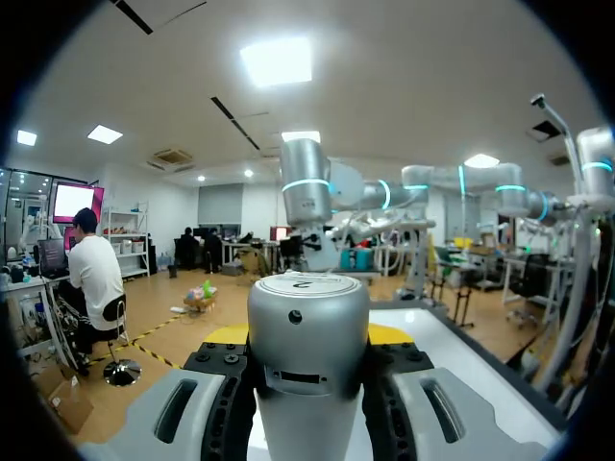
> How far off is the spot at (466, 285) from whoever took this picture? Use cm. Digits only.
294.2
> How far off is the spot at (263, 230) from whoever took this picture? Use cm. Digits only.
516.0
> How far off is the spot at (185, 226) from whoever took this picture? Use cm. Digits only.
500.7
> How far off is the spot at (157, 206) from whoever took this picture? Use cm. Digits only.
397.1
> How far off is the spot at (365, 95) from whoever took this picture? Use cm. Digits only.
188.5
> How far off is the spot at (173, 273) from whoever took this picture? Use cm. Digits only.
381.0
